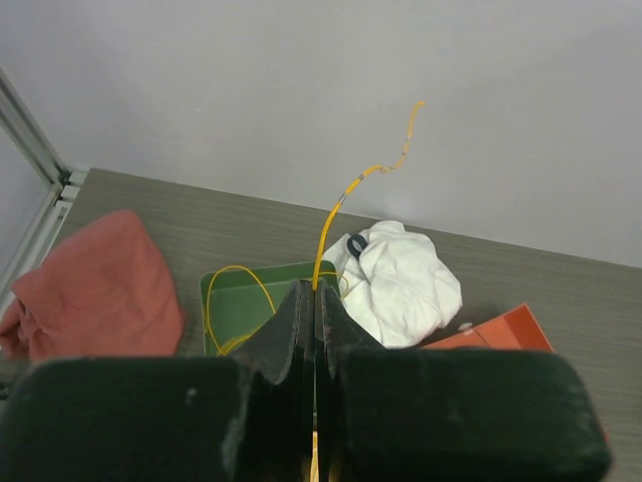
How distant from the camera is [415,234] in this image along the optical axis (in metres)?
0.619

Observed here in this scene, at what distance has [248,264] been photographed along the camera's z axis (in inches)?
23.29

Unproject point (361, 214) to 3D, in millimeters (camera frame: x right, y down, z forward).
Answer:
(66, -48, 660)

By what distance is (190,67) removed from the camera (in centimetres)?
43.7

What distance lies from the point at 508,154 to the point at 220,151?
1.266ft

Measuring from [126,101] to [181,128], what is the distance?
0.070 metres

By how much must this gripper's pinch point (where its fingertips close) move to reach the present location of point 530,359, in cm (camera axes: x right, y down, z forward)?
(2.1, -0.8, -11.5)

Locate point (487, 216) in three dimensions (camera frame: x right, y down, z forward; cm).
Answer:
(26.1, -4.2, 62.2)

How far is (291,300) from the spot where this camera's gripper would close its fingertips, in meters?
0.033

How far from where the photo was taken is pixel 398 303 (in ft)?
1.739

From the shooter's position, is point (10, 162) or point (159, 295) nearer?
point (159, 295)

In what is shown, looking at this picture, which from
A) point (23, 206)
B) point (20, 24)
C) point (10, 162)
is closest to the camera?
point (20, 24)

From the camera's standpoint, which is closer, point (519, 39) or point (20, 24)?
point (519, 39)

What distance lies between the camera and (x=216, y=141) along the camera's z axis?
541 millimetres

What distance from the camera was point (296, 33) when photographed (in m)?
0.386

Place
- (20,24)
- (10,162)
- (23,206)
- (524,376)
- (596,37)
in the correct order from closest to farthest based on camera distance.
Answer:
(524,376) < (596,37) < (20,24) < (10,162) < (23,206)

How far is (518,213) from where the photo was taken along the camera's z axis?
607mm

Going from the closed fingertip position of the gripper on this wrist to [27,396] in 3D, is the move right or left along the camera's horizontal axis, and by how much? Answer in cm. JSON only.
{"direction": "left", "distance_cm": 2.0}

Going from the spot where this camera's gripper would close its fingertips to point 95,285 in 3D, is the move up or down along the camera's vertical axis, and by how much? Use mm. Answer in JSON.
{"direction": "down", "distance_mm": 30}

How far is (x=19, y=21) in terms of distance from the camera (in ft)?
1.340

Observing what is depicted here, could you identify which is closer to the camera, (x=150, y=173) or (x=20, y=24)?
(x=20, y=24)

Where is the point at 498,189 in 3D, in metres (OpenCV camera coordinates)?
(0.252, -0.077, 0.561)

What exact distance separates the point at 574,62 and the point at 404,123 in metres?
0.176

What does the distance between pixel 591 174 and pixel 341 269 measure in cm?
35.6

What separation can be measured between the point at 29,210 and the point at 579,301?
891 millimetres

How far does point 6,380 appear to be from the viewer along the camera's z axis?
461 mm

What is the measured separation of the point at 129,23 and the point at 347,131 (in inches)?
10.30
